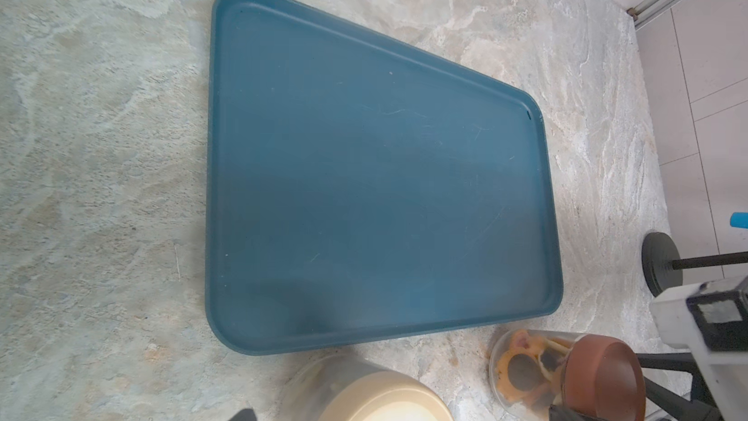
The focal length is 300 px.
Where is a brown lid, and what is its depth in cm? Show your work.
Location: (603, 380)
Opposite edges: (597, 417), (620, 339)
Size in pixels = √((620 - 597)² + (417 - 339)²) = 81 px
Physical size ≈ 6.4 cm
Distance from the camera = focal length · physical size / size in pixels = 300 · 6.4 / 81 = 23.7 cm
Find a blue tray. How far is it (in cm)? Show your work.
Location: (382, 222)
Opposite edges: (383, 338), (387, 36)
Size in pixels = √((387 - 383)² + (338 - 36)²) = 302 px
Physical size ≈ 26.8 cm
Distance from the camera = focal length · physical size / size in pixels = 300 · 26.8 / 302 = 26.6 cm
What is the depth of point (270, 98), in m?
0.239
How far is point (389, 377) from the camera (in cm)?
15.4
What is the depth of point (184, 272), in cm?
20.0
